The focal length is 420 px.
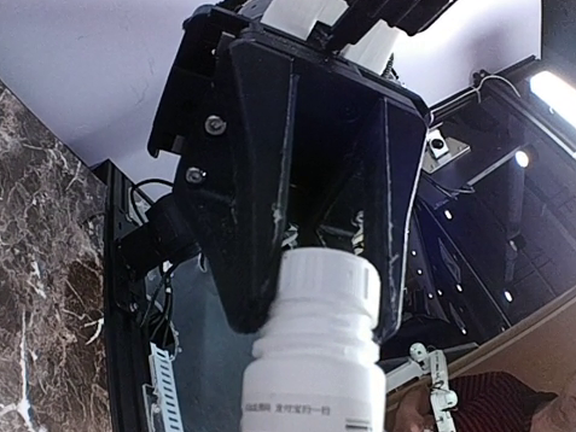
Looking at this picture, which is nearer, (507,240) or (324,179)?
(324,179)

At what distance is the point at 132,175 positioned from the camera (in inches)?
28.97

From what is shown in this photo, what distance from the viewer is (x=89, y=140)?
0.653m

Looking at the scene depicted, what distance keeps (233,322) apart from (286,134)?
0.050 metres

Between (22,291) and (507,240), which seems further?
(507,240)

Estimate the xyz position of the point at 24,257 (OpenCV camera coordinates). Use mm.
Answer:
(-281, 41, 379)

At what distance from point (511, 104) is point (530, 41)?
0.209 m

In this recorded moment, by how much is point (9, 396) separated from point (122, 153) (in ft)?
1.648

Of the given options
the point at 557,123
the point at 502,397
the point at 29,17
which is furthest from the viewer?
the point at 502,397

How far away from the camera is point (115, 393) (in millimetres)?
400

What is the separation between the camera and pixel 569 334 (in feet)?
6.649

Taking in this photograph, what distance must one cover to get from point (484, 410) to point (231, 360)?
2.224ft

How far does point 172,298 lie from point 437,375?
0.729m

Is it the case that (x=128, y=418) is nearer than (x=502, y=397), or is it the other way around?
(x=128, y=418)

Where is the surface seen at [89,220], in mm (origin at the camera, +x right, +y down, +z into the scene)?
(-281, 4, 543)

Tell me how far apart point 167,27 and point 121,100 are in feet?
0.473

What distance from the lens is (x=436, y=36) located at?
0.706 metres

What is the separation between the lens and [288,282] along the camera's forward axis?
0.090 metres

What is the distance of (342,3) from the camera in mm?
128

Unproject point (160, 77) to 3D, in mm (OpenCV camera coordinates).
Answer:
(-207, -224, 626)

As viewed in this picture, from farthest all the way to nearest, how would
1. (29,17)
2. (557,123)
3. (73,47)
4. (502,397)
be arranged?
(502,397), (557,123), (73,47), (29,17)

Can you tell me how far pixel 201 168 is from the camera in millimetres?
136

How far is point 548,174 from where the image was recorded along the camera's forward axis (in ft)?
11.068
